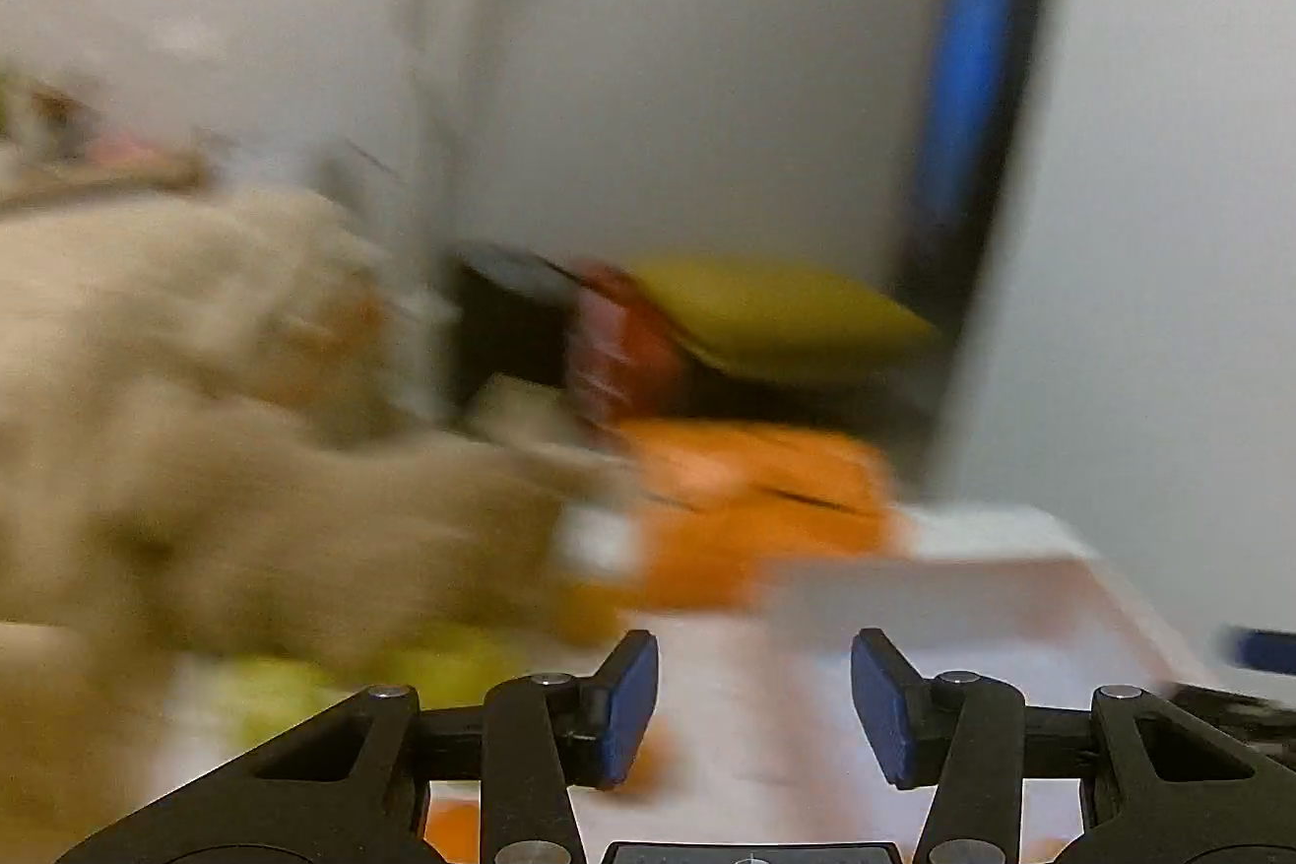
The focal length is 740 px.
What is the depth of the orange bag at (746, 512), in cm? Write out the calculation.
Physical size ≈ 14.1 cm
Edges: (640, 515), (891, 508)
Size in pixels = √((891 − 640)² + (515 − 508)²) = 251 px
Distance from the camera = focal length × physical size / size in pixels = 740 × 14.1 / 251 = 41.6 cm
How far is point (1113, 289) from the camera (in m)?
0.765
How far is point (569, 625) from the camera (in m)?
0.363
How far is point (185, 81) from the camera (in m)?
1.200
